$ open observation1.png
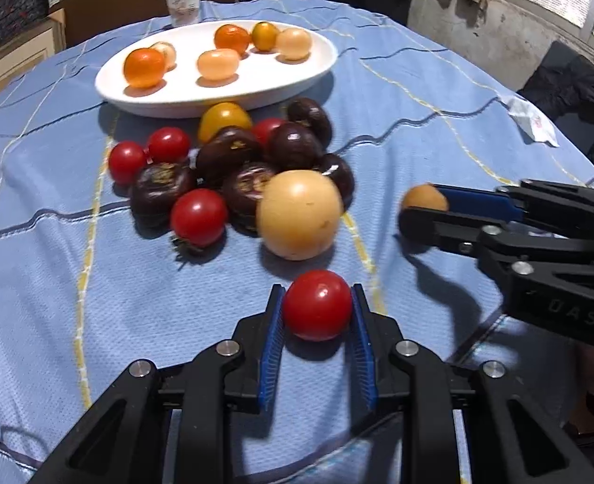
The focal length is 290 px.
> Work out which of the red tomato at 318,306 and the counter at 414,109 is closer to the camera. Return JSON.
{"value": "red tomato"}
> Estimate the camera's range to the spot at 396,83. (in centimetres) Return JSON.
{"value_cm": 28.6}
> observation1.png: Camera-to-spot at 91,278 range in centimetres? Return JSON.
{"value_cm": 13.3}
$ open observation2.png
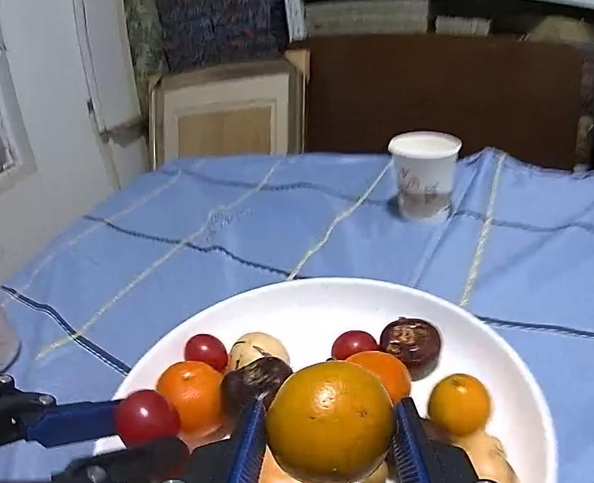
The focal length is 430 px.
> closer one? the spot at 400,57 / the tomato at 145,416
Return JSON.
{"value": "tomato at 145,416"}
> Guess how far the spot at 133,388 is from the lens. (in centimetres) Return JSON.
{"value_cm": 25.5}
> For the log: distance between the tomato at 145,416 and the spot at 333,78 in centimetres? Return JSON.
{"value_cm": 129.2}
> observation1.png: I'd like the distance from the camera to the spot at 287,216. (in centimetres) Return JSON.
{"value_cm": 12.3}
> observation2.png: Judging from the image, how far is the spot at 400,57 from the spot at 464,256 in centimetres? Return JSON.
{"value_cm": 98.5}
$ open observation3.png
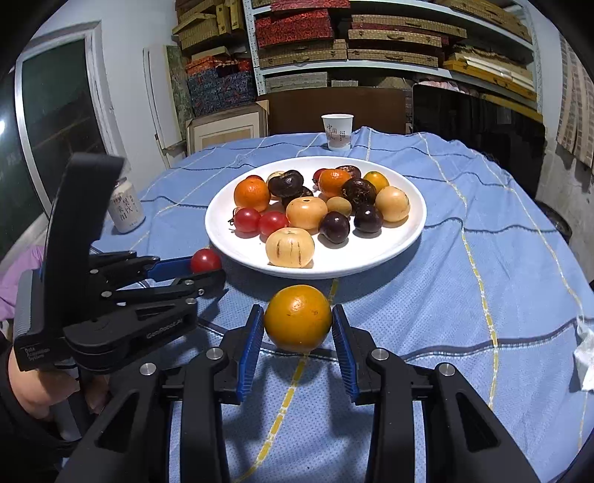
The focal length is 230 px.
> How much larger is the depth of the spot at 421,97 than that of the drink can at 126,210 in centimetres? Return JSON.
{"value_cm": 56.6}
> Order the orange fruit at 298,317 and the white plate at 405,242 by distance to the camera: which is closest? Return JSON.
{"value": "orange fruit"}
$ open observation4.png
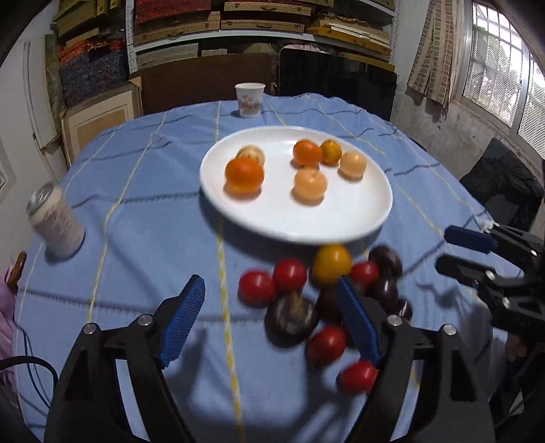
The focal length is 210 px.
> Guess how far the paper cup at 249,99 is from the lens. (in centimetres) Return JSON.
{"value_cm": 43.5}
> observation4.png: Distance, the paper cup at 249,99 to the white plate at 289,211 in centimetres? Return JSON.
{"value_cm": 34.8}
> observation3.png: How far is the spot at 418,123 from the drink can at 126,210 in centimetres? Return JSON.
{"value_cm": 134.6}
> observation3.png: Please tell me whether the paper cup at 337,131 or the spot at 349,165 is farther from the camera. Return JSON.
{"value": "paper cup at 337,131"}
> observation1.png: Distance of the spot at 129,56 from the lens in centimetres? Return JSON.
{"value_cm": 20.4}
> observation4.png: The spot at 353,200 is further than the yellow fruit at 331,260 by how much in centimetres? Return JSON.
{"value_cm": 9.5}
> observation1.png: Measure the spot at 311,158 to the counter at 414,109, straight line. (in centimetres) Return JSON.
{"value_cm": 16.3}
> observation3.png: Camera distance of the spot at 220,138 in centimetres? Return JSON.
{"value_cm": 133.9}
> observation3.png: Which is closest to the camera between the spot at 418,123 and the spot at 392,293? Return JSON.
{"value": "spot at 392,293"}
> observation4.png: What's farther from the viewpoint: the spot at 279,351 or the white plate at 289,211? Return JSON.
{"value": "white plate at 289,211"}
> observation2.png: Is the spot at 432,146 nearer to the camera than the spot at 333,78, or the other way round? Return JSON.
{"value": "spot at 432,146"}
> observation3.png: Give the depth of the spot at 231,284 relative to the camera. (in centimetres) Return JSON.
{"value_cm": 21.5}
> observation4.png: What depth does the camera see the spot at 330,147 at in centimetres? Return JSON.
{"value_cm": 30.0}
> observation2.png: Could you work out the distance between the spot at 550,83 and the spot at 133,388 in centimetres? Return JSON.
{"value_cm": 123.7}
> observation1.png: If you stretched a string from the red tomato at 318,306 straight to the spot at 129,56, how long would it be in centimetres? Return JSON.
{"value_cm": 28.2}
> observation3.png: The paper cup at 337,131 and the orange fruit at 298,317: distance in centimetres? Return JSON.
{"value_cm": 47.2}
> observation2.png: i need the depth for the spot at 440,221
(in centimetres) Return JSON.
{"value_cm": 45.0}
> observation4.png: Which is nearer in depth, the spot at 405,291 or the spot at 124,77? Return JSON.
{"value": "spot at 405,291"}
